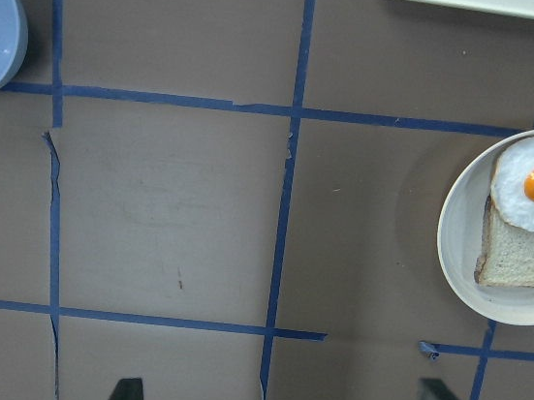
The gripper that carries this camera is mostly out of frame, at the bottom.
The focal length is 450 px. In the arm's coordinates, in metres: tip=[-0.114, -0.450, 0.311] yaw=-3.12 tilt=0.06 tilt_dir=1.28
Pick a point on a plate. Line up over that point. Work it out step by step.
Plate: at (516, 306)
Going straight down, the gripper lands at: (261, 232)
Error right in the picture ~ 0.266 m
Error up in the picture ~ -0.083 m
Picture right, in the arm's axes = (cos(yaw), sin(yaw)) = (cos(-3.12), sin(-3.12)) = (-1.000, -0.022)
Picture up, in the arm's axes = (-sin(yaw), cos(yaw)) = (0.022, -1.000)
Move = error right * picture right + error up * picture up = 0.266 * (-1.000, -0.022) + (-0.083) * (0.022, -1.000) = (-0.268, 0.077) m
Target = tip + move = (-0.114, -0.450) + (-0.268, 0.077) = (-0.382, -0.373) m
Distance to move = sqrt((-0.268)**2 + 0.077**2) = 0.279 m
Lined up to begin with (within 0.02 m)? 0.279 >= 0.02, so no
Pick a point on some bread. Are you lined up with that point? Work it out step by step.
Bread: at (514, 260)
Going straight down, the gripper lands at: (261, 232)
Error right in the picture ~ 0.254 m
Error up in the picture ~ -0.030 m
Picture right, in the arm's axes = (cos(yaw), sin(yaw)) = (cos(-3.12), sin(-3.12)) = (-1.000, -0.022)
Picture up, in the arm's axes = (-sin(yaw), cos(yaw)) = (0.022, -1.000)
Move = error right * picture right + error up * picture up = 0.254 * (-1.000, -0.022) + (-0.030) * (0.022, -1.000) = (-0.255, 0.024) m
Target = tip + move = (-0.114, -0.450) + (-0.255, 0.024) = (-0.369, -0.426) m
Distance to move = sqrt((-0.255)**2 + 0.024**2) = 0.256 m
Lined up (within 0.02 m)? 0.256 >= 0.02, so no
